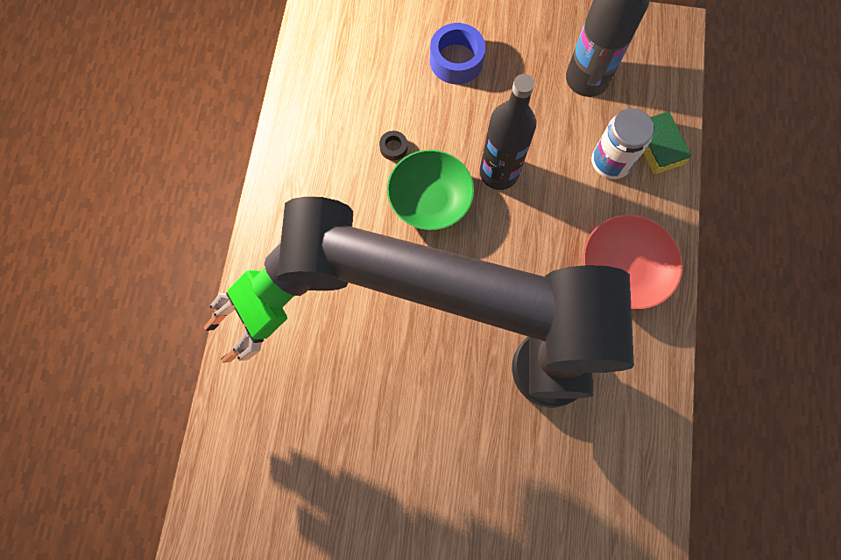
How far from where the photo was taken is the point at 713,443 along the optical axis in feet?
6.618

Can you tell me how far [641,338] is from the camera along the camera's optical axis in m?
1.187

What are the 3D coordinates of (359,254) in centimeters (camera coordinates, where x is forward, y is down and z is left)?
(89.1, -3.4, 8.1)

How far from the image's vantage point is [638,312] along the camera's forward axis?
1.200m

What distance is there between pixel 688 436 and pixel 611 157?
1.643 ft

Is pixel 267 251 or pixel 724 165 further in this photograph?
pixel 724 165

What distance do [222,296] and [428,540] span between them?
51.4cm

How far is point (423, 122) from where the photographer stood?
4.268ft

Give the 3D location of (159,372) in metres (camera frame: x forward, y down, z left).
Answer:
(2.063, 0.284, 0.802)

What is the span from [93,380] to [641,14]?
182.1 centimetres

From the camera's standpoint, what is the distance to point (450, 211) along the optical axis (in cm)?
124.2

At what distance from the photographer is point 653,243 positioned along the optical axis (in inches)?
48.04

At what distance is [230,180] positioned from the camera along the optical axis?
224.1 cm

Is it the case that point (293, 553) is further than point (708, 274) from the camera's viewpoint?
No

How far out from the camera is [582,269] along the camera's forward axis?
0.772m

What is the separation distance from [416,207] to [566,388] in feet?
1.440

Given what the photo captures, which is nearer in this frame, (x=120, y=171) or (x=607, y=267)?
(x=607, y=267)
